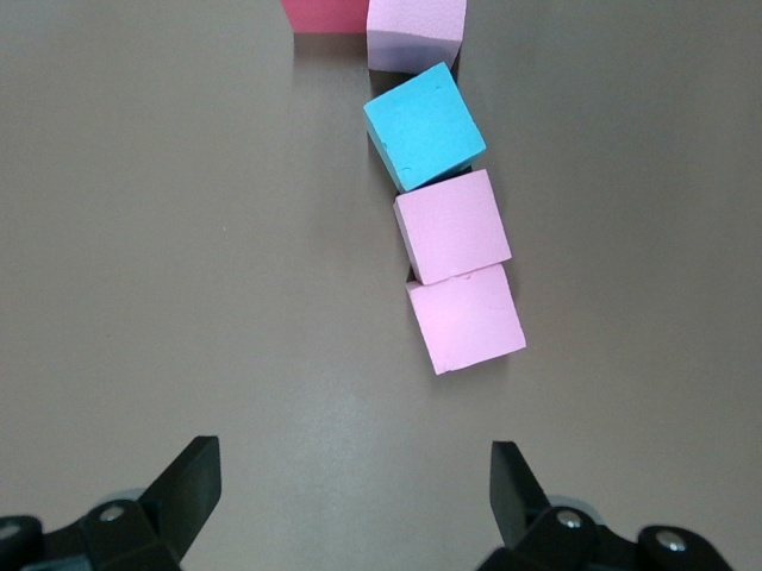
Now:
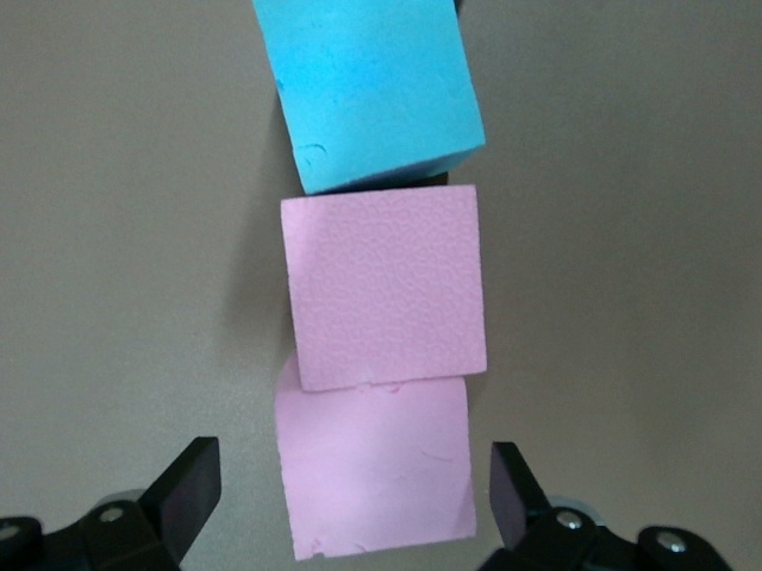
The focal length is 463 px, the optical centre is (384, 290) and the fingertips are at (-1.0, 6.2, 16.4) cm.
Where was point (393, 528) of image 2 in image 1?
[482, 350]
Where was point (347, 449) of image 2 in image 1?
[450, 312]
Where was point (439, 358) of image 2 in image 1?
[486, 256]
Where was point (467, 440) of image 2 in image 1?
[510, 296]
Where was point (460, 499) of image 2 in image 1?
[513, 328]
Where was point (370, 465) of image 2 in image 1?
[463, 319]
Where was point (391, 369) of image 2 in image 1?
[464, 266]
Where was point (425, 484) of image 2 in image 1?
[493, 323]
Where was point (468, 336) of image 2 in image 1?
[498, 242]
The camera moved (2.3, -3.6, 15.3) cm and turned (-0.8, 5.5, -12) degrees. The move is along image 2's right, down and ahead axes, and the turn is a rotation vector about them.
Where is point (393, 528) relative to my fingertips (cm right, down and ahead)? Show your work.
Match in image 1: (482, 350)
Lens distortion: small
Without the rotation = (482, 350) rotated by (0.8, -5.5, 12) degrees = (423, 357)
Disparity in y = 357 - 528 = -171 px
Pixels from centre = 357 - 290 = 67 px
Depth = (focal length * move down - pixels from centre * move ahead) / disparity = (463 * (-3.6) - 67 * 15.3) / (-171) = (-1666.8 - 1025.1) / (-171) = -2691.9 / (-171) = 15.7 cm
Right of the camera = (x - centre x) * depth / focal length = (393 - 384) * 15.7 / 463 = 0.3 cm
Down from the camera = (y - centre y) * depth / focal length = (528 - 290) * 15.7 / 463 = 8.1 cm
From the fingertips = (right, down, depth) - fingertips = (0.3, 8.1, 15.7) - (-1.0, 6.2, 16.4) = (1.3, 1.9, -0.7) cm
If I closed now, would that point be between the fingertips? no
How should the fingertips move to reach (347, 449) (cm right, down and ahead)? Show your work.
Match in image 1: (450, 312)
Lens distortion: small
Without the rotation = (450, 312) rotated by (0.8, -5.5, 12) degrees = (400, 314)
Disparity in y = 314 - 449 = -135 px
Pixels from centre = 314 - 290 = 24 px
Depth = (focal length * move down - pixels from centre * move ahead) / disparity = (463 * (-3.6) - 24 * 15.3) / (-135) = (-1666.8 - 367.2) / (-135) = -2034 / (-135) = 15.1 cm
Right of the camera = (x - centre x) * depth / focal length = (347 - 384) * 15.1 / 463 = -1.2 cm
Down from the camera = (y - centre y) * depth / focal length = (449 - 290) * 15.1 / 463 = 5.2 cm
From the fingertips = (right, down, depth) - fingertips = (-1.2, 5.2, 15.1) - (-1.0, 6.2, 16.4) = (-0.2, -1.0, -1.3) cm
If I closed now, would that point be between the fingertips? maybe
